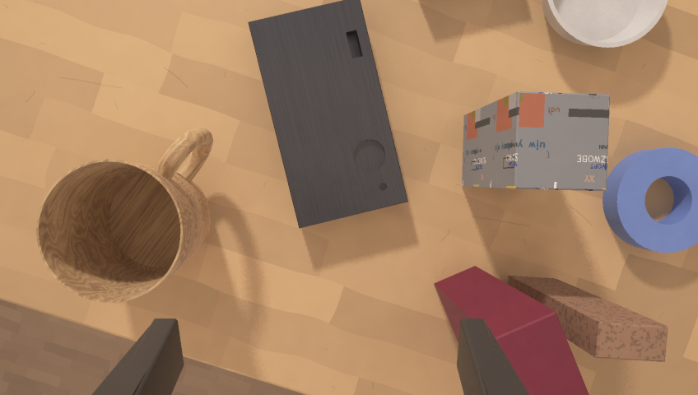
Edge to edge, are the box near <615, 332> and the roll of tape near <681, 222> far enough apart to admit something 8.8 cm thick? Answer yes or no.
no
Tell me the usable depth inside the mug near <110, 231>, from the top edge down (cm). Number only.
8.5
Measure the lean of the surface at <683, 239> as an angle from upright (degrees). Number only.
90
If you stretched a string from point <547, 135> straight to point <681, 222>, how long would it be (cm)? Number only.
16.0
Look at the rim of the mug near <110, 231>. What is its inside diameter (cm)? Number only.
7.0
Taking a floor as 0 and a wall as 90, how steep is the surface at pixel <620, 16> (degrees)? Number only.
0
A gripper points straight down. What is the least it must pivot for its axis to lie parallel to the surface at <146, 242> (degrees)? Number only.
90
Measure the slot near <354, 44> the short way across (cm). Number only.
0.7
